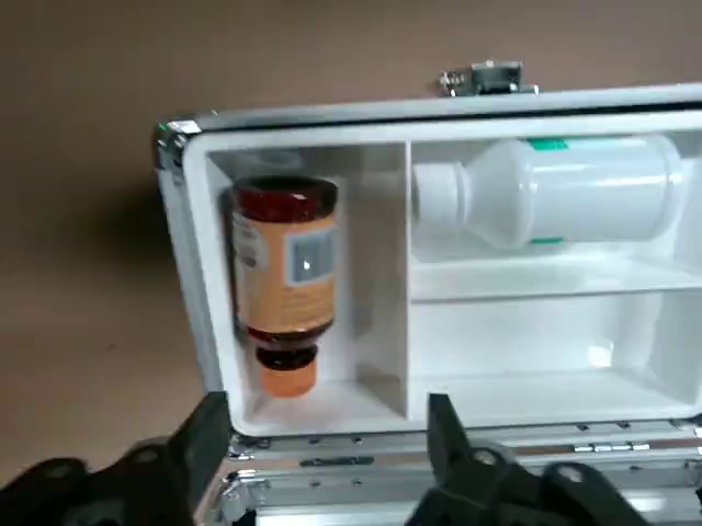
Before approaching the small silver latch at x=490, y=77, the arm must first move 5.6 centimetres to the right and 11.8 centimetres up.
As far as I can tell, the small silver latch at x=490, y=77 is 14.8 centimetres from the camera.
